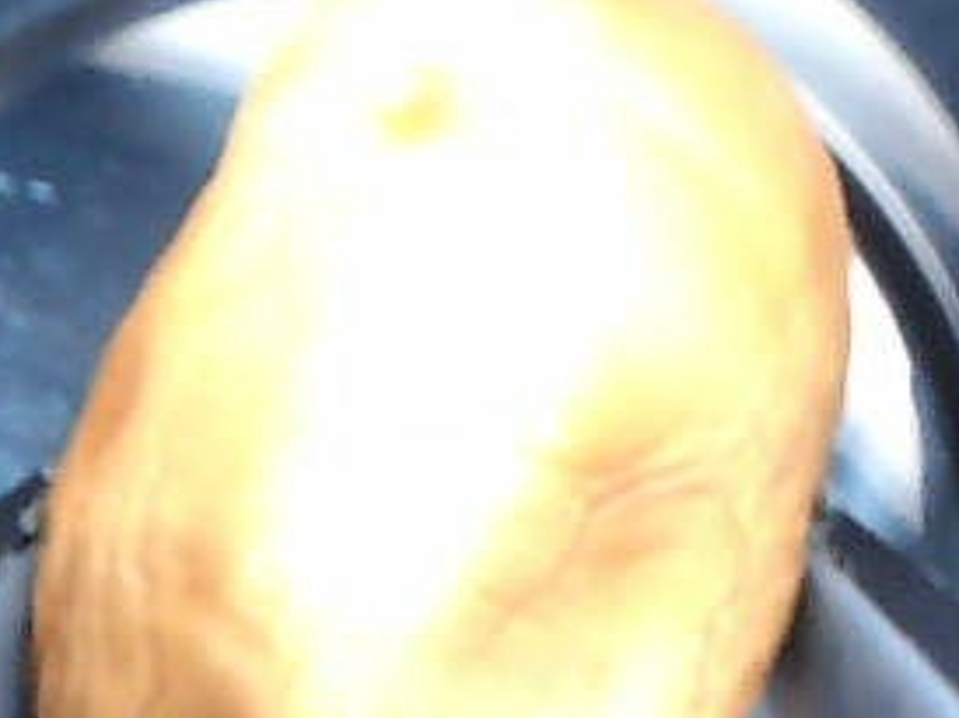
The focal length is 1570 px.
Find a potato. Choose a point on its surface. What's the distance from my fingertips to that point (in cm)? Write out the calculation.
Where the fingertips would meet: pixel (429, 513), depth ≈ 13.4 cm
Potato: pixel (439, 495), depth ≈ 9.4 cm
Ahead = object depth - fingertip depth = 9.4 - 13.4 = -4.0 cm
Right of the fingertips ≈ 0.1 cm
Down from the fingertips ≈ -0.9 cm
Distance = √(ahead² + right² + down²) = √((-4.0)² + 0.1² + (-0.9)²) = 4.1 cm
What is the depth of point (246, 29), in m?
0.165
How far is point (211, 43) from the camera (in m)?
0.165
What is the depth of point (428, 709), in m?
0.094
